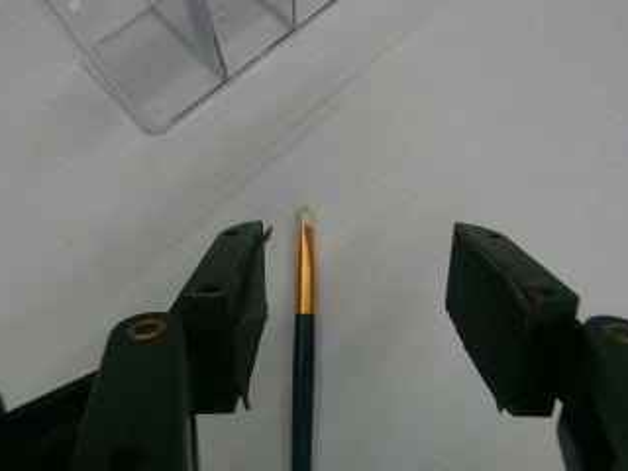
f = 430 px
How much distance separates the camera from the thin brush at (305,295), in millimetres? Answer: 164 mm
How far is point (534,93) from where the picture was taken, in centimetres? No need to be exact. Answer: 20 cm
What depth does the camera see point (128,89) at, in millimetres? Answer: 191 mm
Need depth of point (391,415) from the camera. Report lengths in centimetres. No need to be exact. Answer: 16 cm
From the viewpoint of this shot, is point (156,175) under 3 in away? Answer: no
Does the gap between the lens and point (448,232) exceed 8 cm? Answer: yes
